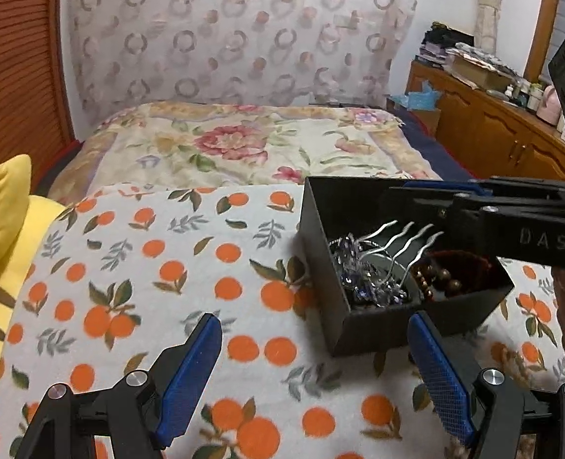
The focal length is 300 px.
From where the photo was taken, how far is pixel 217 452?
0.436ft

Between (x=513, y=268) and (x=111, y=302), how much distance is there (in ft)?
1.255

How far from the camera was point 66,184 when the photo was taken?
2.339 feet

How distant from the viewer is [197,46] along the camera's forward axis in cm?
162.1

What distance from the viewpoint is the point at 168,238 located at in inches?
10.12

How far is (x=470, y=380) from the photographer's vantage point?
0.066 meters

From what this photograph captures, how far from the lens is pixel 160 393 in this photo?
0.232 ft

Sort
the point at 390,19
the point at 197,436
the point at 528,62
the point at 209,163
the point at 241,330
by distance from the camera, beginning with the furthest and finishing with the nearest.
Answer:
1. the point at 390,19
2. the point at 528,62
3. the point at 209,163
4. the point at 241,330
5. the point at 197,436

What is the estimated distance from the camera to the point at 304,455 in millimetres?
135

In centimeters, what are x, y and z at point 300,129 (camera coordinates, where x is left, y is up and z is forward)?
(-6.5, 39.3, 115.2)

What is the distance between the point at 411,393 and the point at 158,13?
2094 mm

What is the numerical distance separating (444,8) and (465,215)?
2458 millimetres

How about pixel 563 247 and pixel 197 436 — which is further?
pixel 197 436

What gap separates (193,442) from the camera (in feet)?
0.446

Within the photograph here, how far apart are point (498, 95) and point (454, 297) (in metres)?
1.790

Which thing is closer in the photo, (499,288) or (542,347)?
(499,288)

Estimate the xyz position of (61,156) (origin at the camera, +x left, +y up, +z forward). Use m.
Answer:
(0.812, 0.266, 0.865)

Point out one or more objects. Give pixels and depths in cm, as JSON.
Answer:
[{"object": "wooden dresser", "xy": [489, 124], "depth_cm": 132.3}, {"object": "orange-print cloth", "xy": [198, 277], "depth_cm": 22.8}, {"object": "floral bedspread", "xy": [242, 144], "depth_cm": 102.9}, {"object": "silver hair comb", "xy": [407, 243], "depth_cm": 25.3}, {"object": "black open box", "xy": [380, 329], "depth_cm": 16.3}]
